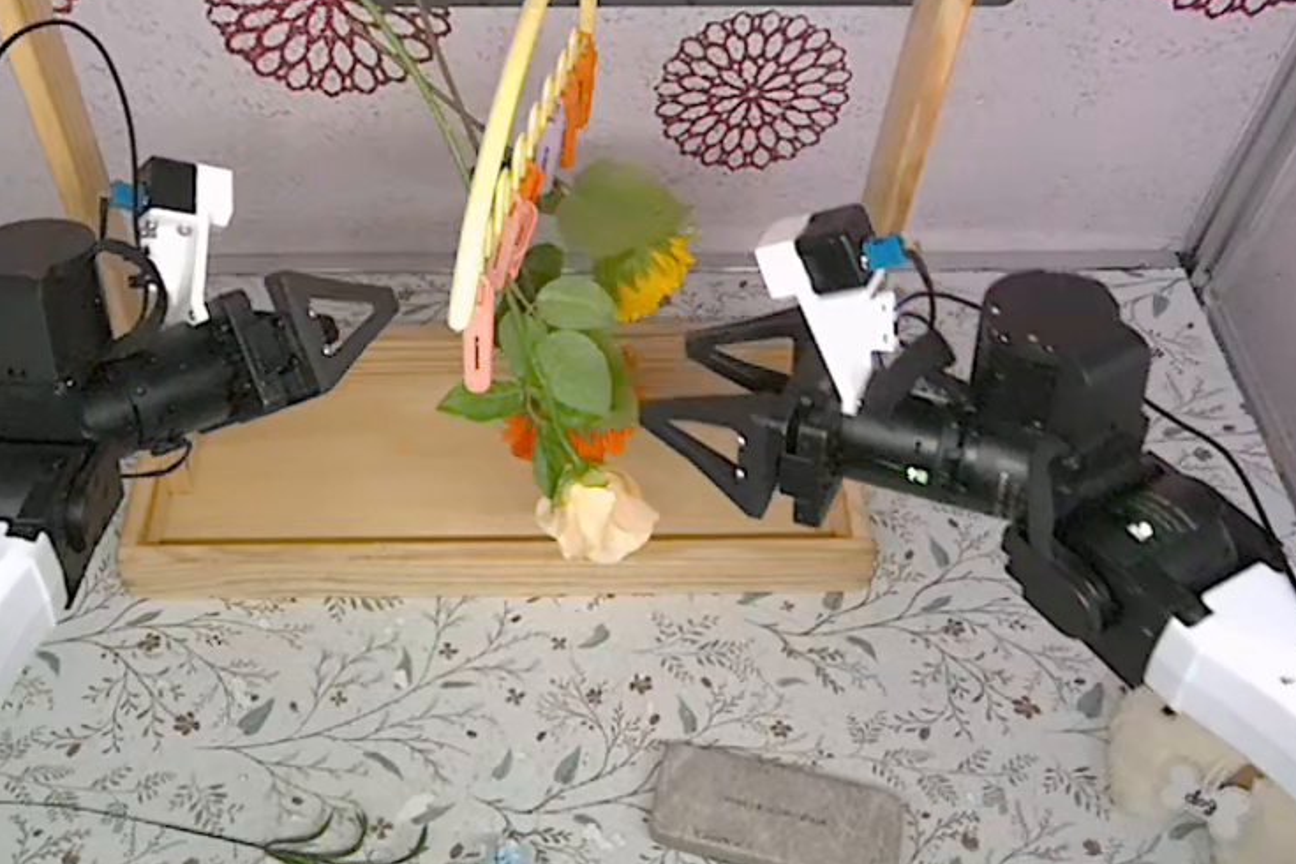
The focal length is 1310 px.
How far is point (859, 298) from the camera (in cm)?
59.1
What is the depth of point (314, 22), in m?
1.09
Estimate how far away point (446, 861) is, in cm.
88.2
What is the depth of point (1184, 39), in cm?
110.9
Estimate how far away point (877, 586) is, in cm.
102.2
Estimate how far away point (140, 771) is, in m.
0.92
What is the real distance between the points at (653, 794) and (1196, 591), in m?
0.47
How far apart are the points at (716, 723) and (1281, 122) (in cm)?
72.4
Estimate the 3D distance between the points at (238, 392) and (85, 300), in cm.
10.5
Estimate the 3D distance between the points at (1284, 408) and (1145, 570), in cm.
78.7
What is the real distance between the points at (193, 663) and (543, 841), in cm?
29.2
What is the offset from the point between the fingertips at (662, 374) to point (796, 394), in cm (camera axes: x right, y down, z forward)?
5.6, 1.0, -7.1
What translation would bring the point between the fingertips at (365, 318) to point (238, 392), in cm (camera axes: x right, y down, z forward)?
-5.8, 4.3, -7.1
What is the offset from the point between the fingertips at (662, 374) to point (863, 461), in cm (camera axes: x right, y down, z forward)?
9.0, 4.2, -6.0
